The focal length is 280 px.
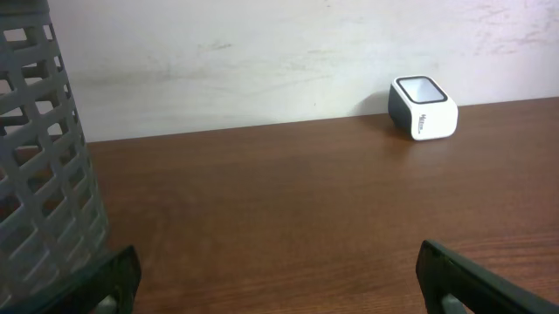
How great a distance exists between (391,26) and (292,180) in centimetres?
38.8

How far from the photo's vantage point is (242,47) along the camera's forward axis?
0.560 metres

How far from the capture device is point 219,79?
58.6 centimetres

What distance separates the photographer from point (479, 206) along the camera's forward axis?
1.195ft

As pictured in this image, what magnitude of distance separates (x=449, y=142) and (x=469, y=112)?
182 millimetres

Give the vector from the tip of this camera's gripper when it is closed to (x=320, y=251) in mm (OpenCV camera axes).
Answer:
(45, 71, 221)

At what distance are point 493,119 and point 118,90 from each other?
2.562 feet

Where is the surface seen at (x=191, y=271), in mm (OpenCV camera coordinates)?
(-95, 122, 303)

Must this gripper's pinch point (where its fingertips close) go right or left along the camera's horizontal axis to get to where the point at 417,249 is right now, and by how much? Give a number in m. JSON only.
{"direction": "right", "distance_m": 0.152}

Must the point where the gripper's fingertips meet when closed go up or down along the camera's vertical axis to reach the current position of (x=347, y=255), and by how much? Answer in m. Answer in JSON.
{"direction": "down", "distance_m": 0.073}

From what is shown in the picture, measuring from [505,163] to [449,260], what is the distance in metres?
0.482

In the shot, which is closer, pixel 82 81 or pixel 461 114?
pixel 82 81

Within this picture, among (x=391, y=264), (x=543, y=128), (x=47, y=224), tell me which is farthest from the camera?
(x=543, y=128)

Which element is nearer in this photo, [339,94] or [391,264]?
[391,264]

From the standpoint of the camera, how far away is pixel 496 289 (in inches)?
2.48

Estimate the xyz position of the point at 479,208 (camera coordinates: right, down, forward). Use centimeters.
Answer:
(25.4, 6.6, 35.9)

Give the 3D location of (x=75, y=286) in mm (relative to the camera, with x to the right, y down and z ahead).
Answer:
(-49, 31, 67)

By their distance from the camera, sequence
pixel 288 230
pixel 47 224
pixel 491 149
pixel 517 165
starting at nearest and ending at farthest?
pixel 47 224 → pixel 288 230 → pixel 517 165 → pixel 491 149

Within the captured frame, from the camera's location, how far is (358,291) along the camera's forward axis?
0.271m

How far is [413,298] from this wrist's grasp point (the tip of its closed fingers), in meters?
0.230

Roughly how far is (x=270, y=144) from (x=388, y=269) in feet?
1.066

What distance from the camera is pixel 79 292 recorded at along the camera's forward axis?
68 millimetres

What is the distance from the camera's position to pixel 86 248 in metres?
0.259

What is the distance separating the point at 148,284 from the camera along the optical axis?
292 millimetres

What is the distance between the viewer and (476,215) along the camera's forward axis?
0.349 metres

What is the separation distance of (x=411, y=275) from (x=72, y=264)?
313mm

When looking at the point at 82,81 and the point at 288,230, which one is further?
the point at 82,81
